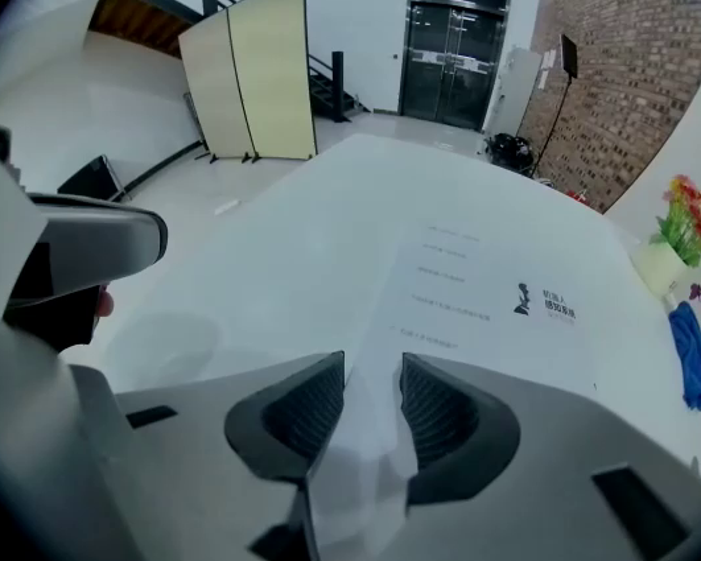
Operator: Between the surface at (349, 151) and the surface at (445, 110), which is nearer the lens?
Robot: surface at (349, 151)
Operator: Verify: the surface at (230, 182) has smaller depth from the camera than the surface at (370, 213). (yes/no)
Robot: No.
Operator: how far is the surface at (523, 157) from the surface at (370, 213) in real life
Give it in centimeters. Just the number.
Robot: 324.7
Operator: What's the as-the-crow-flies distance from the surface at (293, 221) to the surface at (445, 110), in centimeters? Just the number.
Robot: 507.0
